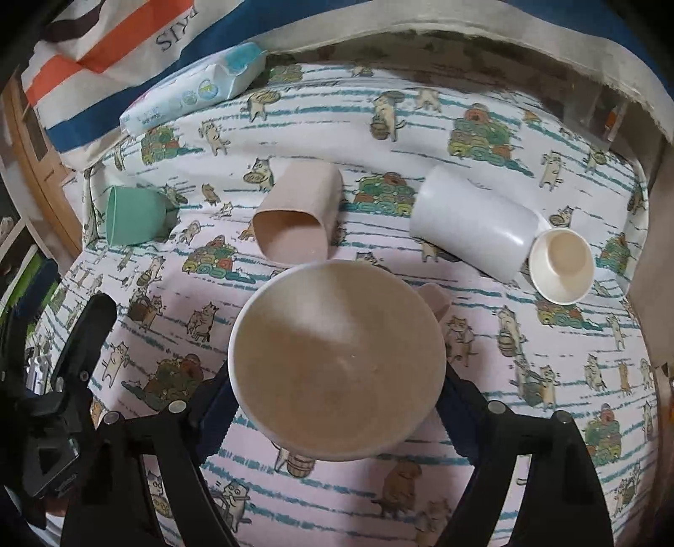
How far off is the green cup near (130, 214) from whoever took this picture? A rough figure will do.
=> approx. 27 cm
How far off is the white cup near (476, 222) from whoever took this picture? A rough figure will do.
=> approx. 20 cm
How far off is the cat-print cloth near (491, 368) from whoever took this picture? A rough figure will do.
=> approx. 17 cm
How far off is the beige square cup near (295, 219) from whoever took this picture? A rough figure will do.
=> approx. 29 cm
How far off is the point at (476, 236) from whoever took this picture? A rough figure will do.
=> approx. 20 cm
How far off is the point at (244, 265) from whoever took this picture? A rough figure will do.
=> approx. 26 cm
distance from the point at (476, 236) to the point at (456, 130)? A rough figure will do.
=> approx. 11 cm
